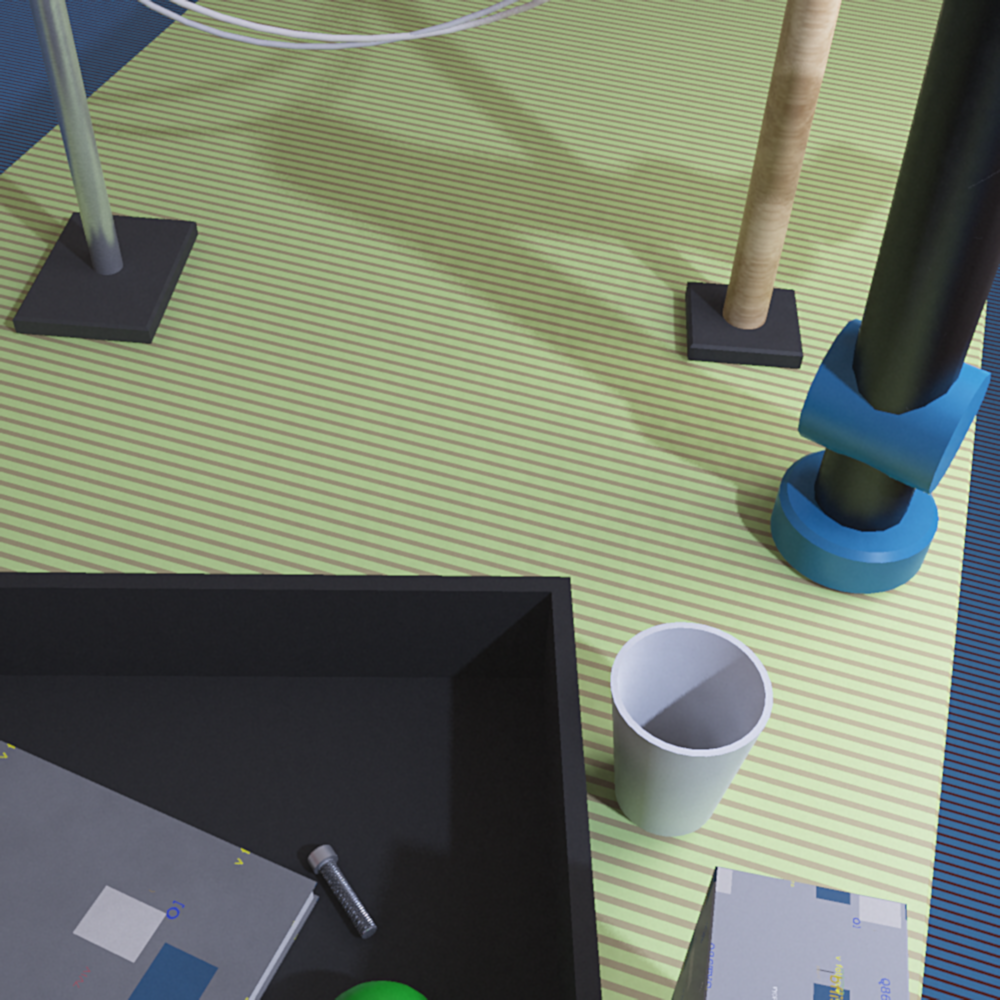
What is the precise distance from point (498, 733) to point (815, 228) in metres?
0.527

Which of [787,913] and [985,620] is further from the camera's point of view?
[985,620]

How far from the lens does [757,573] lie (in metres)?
0.725

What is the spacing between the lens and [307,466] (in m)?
0.772

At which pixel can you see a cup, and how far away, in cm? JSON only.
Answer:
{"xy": [687, 710], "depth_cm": 61.7}

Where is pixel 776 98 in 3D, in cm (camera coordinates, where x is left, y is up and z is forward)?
(-16.3, 23.7, 74.0)

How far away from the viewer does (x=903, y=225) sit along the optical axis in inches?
21.84

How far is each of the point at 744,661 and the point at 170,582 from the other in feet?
0.907

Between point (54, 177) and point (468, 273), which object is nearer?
point (468, 273)

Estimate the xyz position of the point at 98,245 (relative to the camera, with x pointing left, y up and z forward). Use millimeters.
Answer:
(274, 174, 856)

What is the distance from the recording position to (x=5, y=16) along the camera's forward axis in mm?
2513

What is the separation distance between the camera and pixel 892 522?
70.2 centimetres

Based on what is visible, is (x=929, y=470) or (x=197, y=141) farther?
(x=197, y=141)

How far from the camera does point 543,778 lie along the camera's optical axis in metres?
0.623

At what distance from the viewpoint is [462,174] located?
3.300 ft

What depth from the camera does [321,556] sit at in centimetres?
72.2

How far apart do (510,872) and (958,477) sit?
39.3 centimetres

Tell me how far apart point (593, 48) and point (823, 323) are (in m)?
0.425
